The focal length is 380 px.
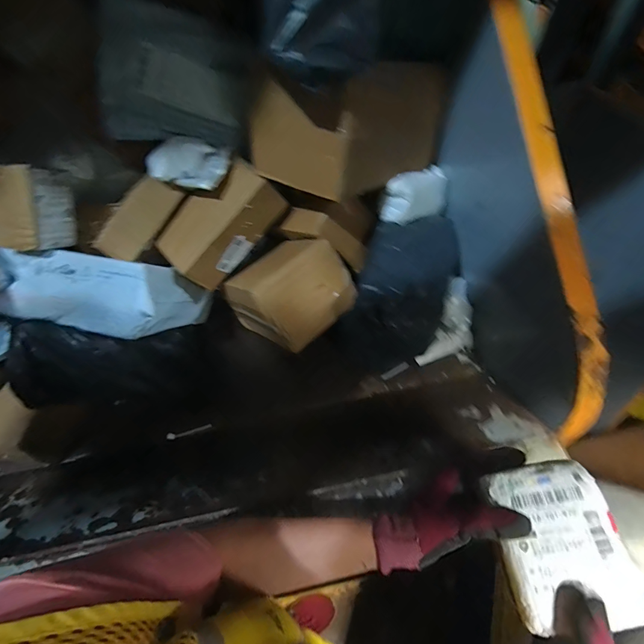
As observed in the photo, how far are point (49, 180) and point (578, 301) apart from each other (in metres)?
0.798

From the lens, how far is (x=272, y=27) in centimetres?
41.2

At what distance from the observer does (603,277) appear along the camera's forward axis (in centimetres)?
111.9

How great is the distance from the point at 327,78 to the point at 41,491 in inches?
29.26

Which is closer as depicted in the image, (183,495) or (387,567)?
(387,567)

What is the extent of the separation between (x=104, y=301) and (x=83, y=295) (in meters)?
0.040

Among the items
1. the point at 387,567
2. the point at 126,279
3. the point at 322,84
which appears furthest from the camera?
the point at 126,279

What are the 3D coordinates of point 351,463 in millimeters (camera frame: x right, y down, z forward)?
(42, 203, 539)

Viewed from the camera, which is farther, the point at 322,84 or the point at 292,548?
the point at 322,84

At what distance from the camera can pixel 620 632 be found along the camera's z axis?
10.93 inches

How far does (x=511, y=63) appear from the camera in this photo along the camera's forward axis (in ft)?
1.569

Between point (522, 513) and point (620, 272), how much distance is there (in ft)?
3.531

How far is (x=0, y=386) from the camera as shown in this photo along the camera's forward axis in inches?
25.82

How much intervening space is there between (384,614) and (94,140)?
4.550 feet

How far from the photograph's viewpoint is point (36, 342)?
1.967 ft

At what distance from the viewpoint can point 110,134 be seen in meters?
0.670

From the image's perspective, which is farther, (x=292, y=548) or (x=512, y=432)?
(x=512, y=432)

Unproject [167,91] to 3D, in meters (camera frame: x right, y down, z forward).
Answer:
(-0.258, -0.384, 0.627)

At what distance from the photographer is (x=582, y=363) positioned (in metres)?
0.468

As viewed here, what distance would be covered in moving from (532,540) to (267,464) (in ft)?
1.230

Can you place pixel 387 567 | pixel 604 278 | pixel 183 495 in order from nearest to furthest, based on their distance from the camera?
pixel 387 567 < pixel 183 495 < pixel 604 278

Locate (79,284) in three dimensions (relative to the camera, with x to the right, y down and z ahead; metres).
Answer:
(-0.401, -0.062, 0.621)

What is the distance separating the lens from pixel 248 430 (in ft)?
2.110
